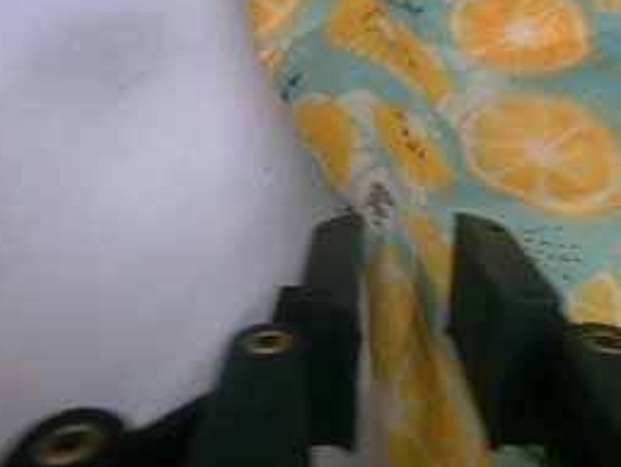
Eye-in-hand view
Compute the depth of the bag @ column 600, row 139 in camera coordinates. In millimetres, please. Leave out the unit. 154
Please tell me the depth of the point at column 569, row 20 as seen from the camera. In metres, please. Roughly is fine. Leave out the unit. 0.18
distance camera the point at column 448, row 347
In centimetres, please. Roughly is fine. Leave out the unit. 10
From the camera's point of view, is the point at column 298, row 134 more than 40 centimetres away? no
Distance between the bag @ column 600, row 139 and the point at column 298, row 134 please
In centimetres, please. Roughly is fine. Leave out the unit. 9
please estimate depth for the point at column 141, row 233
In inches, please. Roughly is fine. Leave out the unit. 6
